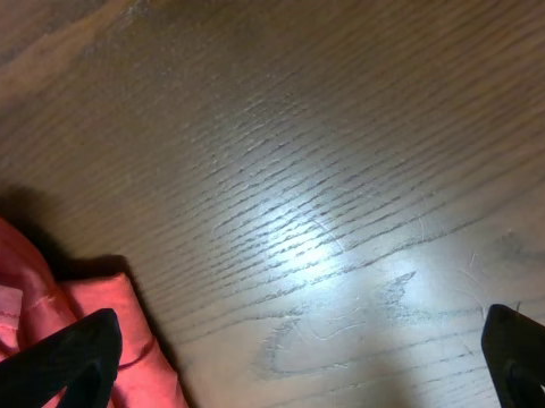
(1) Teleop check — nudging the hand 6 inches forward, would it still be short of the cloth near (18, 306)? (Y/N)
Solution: N
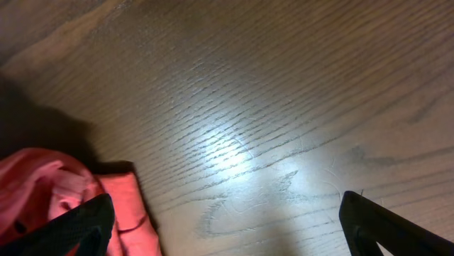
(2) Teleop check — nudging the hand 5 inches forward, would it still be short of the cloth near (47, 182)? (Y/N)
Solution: N
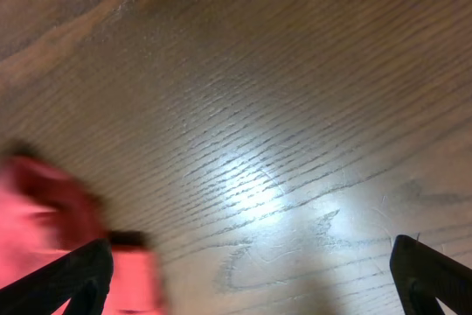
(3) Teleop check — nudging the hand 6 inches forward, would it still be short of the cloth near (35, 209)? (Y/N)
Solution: N
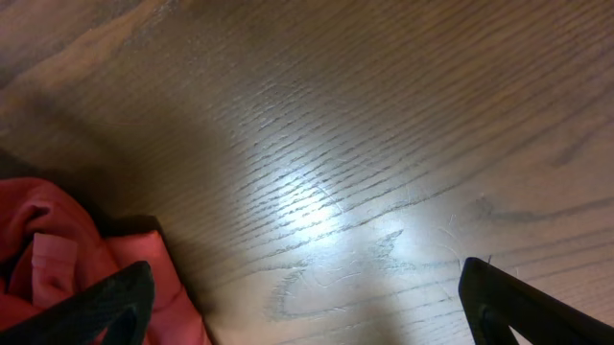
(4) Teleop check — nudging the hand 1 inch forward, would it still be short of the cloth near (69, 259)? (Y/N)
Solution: Y
